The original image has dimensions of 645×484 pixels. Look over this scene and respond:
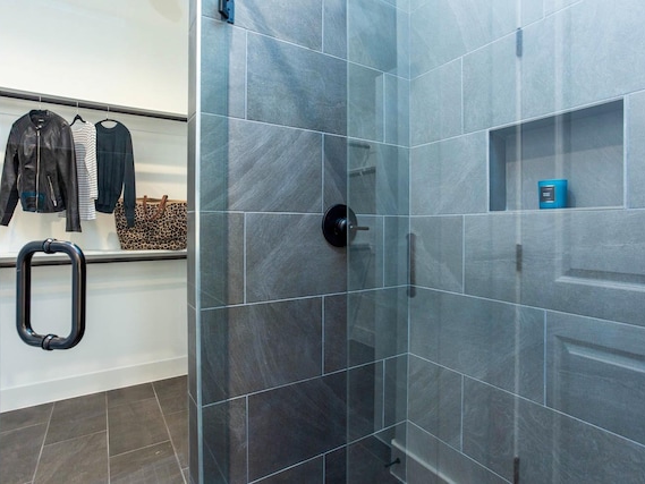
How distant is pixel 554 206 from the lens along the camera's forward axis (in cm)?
92

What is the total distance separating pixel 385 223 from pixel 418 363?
57 cm

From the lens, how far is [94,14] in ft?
5.34

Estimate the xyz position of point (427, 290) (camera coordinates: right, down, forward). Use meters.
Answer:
(0.41, 0.19, 1.24)

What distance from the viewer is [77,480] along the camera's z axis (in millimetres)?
1271

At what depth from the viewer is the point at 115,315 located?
5.40ft

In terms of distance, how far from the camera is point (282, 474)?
3.45 ft

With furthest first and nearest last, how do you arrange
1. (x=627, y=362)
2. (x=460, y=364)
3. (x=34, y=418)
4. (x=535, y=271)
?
(x=34, y=418), (x=460, y=364), (x=535, y=271), (x=627, y=362)

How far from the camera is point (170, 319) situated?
166 centimetres

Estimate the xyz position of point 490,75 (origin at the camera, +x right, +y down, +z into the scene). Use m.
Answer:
(0.55, -0.55, 1.05)

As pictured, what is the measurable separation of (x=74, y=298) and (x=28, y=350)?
2.08 ft

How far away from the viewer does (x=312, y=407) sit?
3.65 ft

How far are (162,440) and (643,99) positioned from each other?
2087 millimetres

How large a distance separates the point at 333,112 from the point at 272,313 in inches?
28.9

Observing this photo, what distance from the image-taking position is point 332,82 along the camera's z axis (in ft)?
3.74

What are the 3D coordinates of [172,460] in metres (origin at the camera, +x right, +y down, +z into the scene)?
(-0.65, 0.94, 1.38)

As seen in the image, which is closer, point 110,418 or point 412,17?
point 412,17

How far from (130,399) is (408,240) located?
161 cm

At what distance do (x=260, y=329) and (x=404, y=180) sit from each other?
2.58ft

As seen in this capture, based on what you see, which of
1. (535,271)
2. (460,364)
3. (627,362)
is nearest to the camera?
(627,362)

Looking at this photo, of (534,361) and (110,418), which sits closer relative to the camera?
(534,361)

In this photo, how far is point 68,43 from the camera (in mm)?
1681
